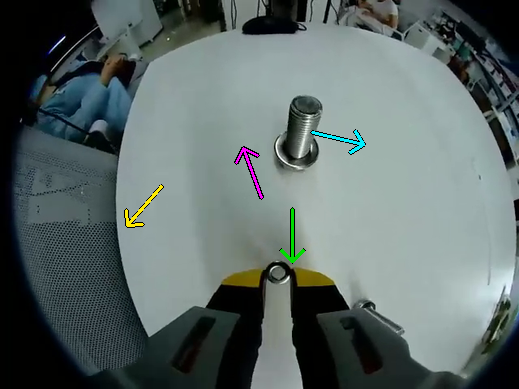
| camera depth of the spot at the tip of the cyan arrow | 6 inches. |
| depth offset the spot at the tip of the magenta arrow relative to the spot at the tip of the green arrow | 1 inch. |
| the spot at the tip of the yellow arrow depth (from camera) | 5 inches. |
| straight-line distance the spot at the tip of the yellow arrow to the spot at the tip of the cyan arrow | 11 inches. |
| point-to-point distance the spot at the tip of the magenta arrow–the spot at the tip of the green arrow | 4 inches. |
